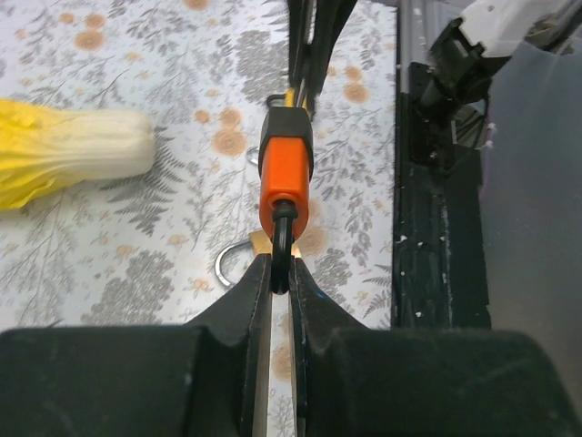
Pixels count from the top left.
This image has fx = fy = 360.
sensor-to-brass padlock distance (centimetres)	41.9
